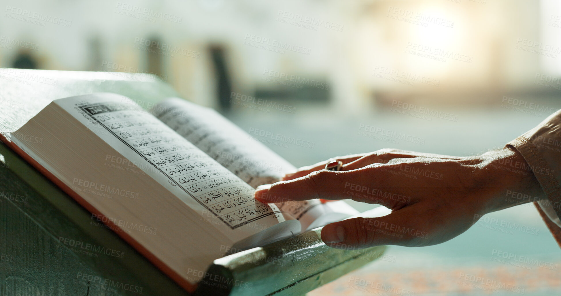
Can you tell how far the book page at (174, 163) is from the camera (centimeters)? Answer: About 33.8 centimeters.
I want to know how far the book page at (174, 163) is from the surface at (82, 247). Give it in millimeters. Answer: About 82 millimeters.
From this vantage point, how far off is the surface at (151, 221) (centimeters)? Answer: About 29.9 centimeters.
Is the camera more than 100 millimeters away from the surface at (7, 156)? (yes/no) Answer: Yes.
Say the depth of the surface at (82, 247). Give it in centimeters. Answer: About 28.8 centimeters.
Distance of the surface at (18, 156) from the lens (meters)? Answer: About 0.317 meters.
